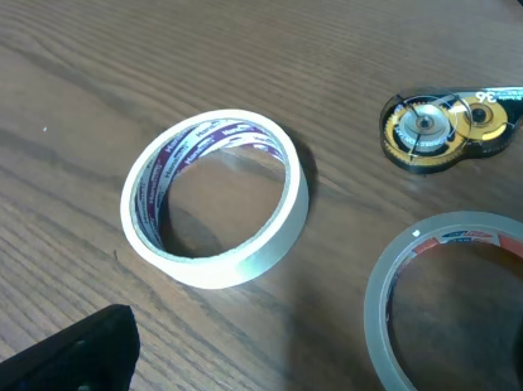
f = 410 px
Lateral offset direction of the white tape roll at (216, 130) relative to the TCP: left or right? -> left
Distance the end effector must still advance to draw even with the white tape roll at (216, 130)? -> 0.146 meters
